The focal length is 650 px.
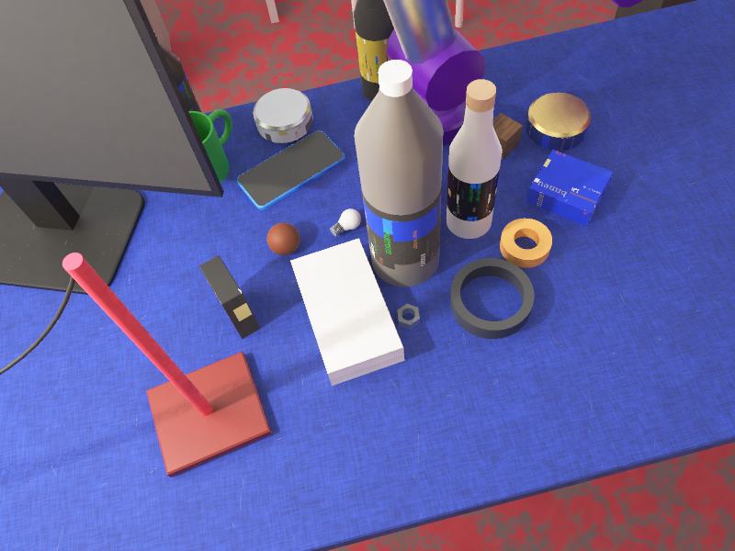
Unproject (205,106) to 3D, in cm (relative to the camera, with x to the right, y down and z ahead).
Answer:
(-58.0, -60.3, 230.6)

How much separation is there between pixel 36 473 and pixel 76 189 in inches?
15.84

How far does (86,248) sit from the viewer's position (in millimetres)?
874

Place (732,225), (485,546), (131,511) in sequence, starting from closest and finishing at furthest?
1. (131,511)
2. (732,225)
3. (485,546)

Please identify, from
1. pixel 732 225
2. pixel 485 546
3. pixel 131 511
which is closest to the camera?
pixel 131 511

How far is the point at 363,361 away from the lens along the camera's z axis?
72.7 centimetres

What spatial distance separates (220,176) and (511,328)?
1.506 ft

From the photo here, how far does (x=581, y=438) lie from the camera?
0.703 metres

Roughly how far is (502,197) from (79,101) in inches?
20.77

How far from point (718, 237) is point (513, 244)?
10.24 inches

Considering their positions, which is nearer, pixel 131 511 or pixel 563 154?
pixel 131 511

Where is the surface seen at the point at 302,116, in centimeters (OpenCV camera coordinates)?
(-9.4, -23.0, 93.2)

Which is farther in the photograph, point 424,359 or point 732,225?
point 732,225

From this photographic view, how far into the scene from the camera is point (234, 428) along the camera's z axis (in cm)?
72.4

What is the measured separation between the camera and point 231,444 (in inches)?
28.14

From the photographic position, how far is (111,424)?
2.473 feet

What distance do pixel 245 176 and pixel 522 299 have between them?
16.57 inches

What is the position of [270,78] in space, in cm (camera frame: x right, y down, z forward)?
(-35.4, -71.9, 235.4)

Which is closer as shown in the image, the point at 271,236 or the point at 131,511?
the point at 131,511

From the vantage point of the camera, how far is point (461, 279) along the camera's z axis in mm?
787

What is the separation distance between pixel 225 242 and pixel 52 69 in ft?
1.064

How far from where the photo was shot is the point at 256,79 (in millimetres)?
2357

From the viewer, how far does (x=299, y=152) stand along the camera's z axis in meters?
0.932
